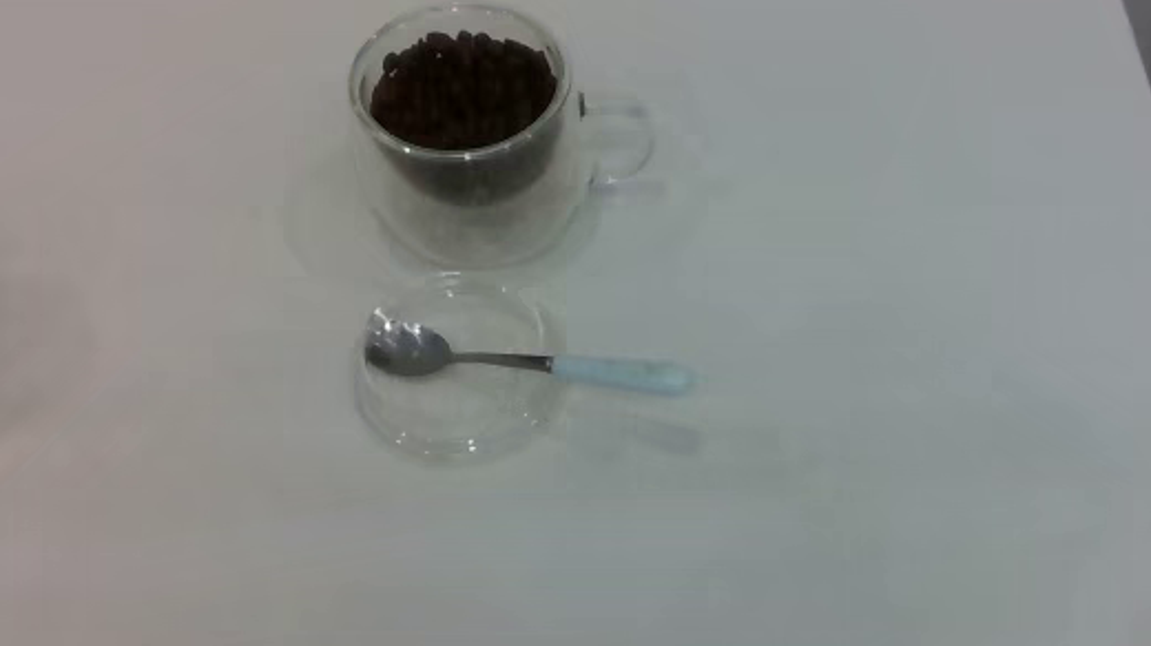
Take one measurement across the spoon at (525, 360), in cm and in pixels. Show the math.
True span ~ 13.6 cm
Opposite edges: (365, 346), (691, 376)
Span in the image = sqrt((691 - 365)**2 + (376 - 346)**2) = 327 px
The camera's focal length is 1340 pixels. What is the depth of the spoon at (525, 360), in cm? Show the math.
Depth = focal length * true span / span in the image = 1340 * 13.6 / 327 = 55.7 cm
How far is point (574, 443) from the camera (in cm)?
54.1
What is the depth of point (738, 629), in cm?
50.2
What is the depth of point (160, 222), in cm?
59.5
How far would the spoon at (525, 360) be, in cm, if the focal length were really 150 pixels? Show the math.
Depth = focal length * true span / span in the image = 150 * 13.6 / 327 = 6.2 cm
